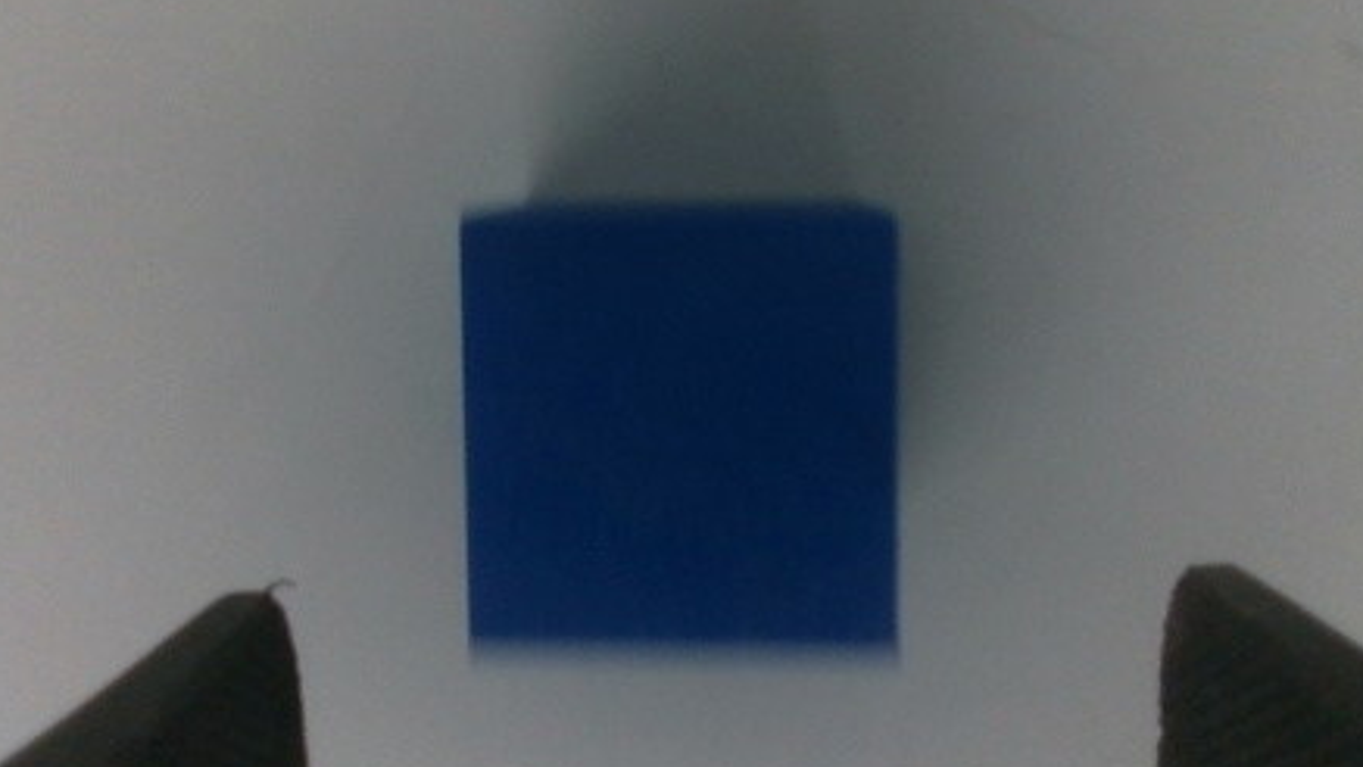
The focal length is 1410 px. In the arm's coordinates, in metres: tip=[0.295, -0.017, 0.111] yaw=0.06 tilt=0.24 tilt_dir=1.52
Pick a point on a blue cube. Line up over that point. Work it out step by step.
Blue cube: pixel (675, 431)
Going straight down, the gripper lands at: (708, 544)
Offset right in the picture ≈ -0.003 m
Offset up in the picture ≈ 0.013 m
Picture right, in the arm's axes = (cos(yaw), sin(yaw)) = (cos(0.06), sin(0.06)) = (0.998, 0.060)
Picture up, in the arm's axes = (-sin(yaw), cos(yaw)) = (-0.060, 0.998)
Move = offset right * picture right + offset up * picture up = -0.003 * (0.998, 0.060) + 0.013 * (-0.060, 0.998) = (-0.004, 0.013) m
Goal = tip + move = (0.295, -0.017) + (-0.004, 0.013) = (0.291, -0.004) m
Length of the move = sqrt((-0.004)^2 + 0.013^2) = 0.014 m
Already lined up (within 0.02 m)? 0.014 < 0.02, so yes
